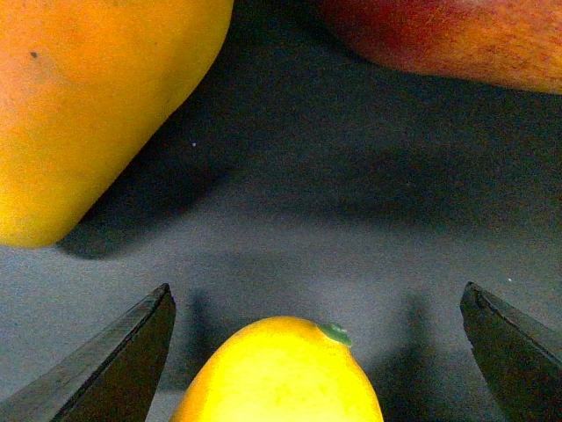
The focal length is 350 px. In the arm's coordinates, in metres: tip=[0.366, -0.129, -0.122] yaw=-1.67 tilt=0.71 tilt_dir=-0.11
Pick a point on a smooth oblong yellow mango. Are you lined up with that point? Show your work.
Smooth oblong yellow mango: pixel (281, 378)
Spot straight below the gripper: (303, 291)
Gap right in the picture ≈ -0.008 m
Gap up in the picture ≈ -0.018 m
Picture right, in the arm's axes = (cos(yaw), sin(yaw)) = (cos(-1.67), sin(-1.67)) = (-0.099, -0.995)
Picture up, in the arm's axes = (-sin(yaw), cos(yaw)) = (0.995, -0.099)
Move = gap right × picture right + gap up × picture up = -0.008 × (-0.099, -0.995) + (-0.018) × (0.995, -0.099) = (-0.017, 0.010) m
Target = tip + move = (0.366, -0.129) + (-0.017, 0.010) = (0.349, -0.119) m
Distance to move = √((-0.017)² + 0.010²) = 0.01972 m
Lined up (within 0.02 m)? 0.01972 < 0.02, so yes
